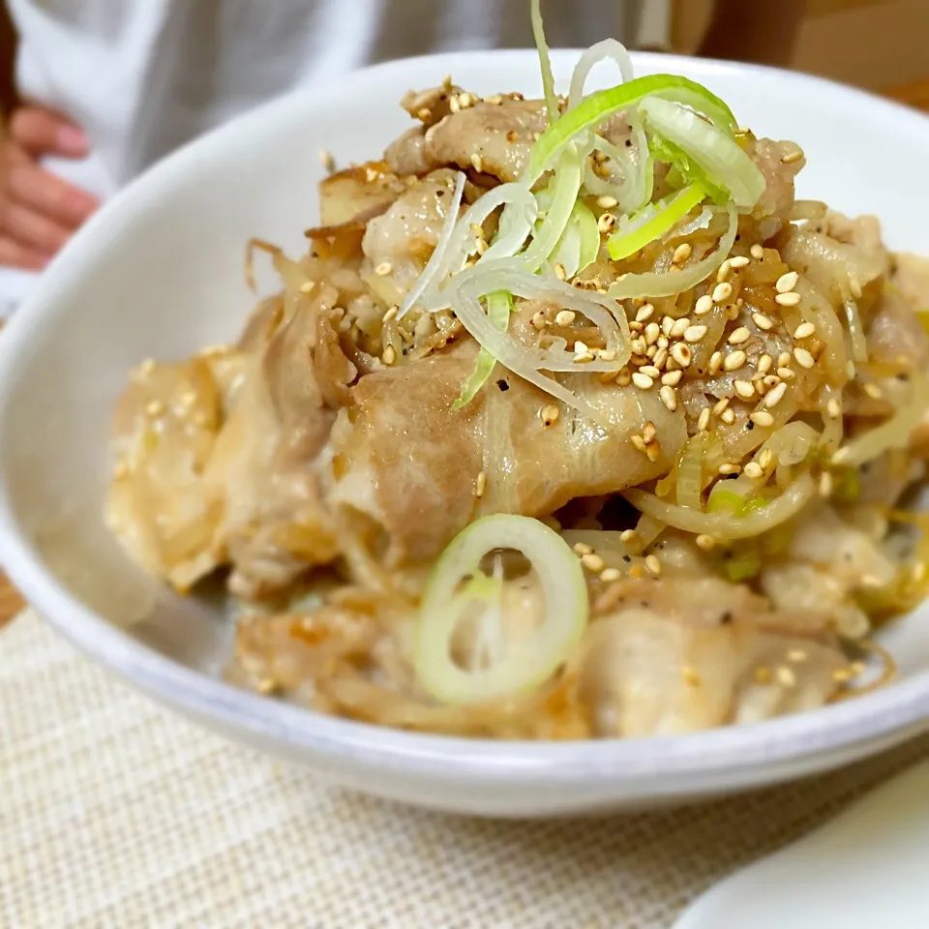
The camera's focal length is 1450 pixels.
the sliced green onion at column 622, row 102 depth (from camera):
19.0 cm
